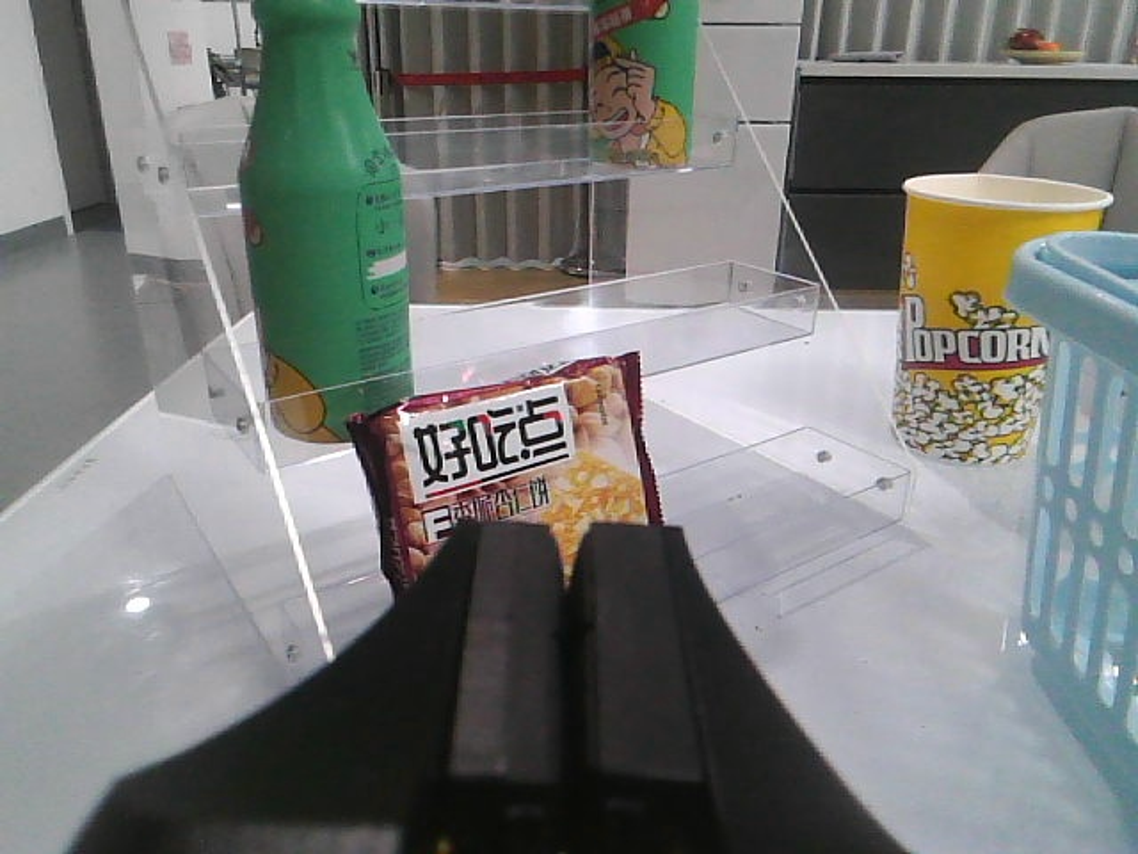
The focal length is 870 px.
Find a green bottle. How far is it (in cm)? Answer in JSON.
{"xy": [324, 233], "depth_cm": 34.9}
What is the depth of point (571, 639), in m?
0.092
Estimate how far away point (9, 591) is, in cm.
44.7
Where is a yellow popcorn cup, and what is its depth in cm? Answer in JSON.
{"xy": [977, 312], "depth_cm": 54.5}
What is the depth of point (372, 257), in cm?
36.1
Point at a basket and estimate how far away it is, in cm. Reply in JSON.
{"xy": [1085, 447], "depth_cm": 33.5}
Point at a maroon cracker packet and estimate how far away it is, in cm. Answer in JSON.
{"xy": [518, 467], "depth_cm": 37.2}
